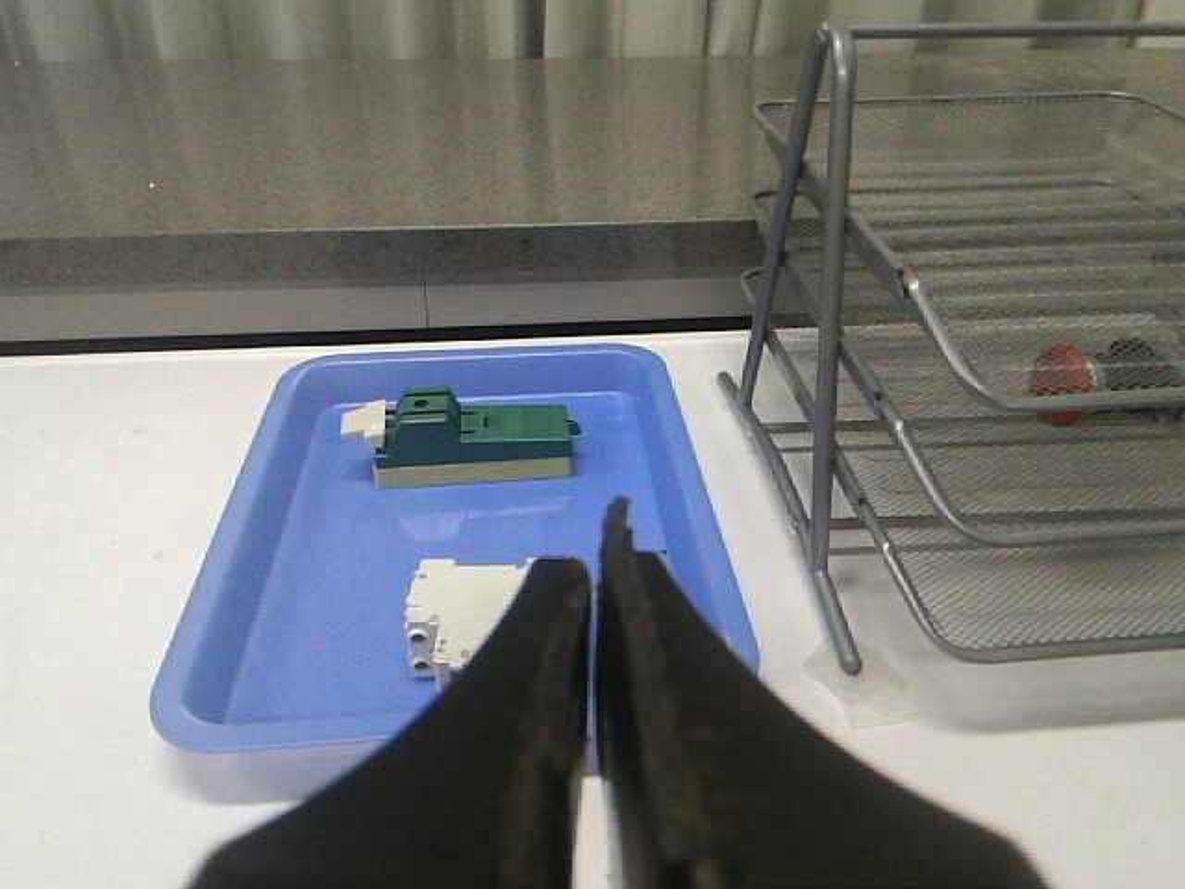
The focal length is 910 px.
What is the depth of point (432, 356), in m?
0.637
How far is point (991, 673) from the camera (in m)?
0.436
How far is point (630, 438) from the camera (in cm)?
60.0
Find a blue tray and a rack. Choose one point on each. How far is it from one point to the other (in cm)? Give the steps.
Blue tray: at (286, 656), depth: about 43.7 cm
Rack: at (982, 258), depth: about 46.9 cm
Gap across the image: about 39.8 cm
Depth gap = 46.9 - 43.7 = 3.2 cm
Straight-line distance = sqrt(gap across the image^2 + depth gap^2) = sqrt(39.8^2 + 3.2^2) = 39.9 cm
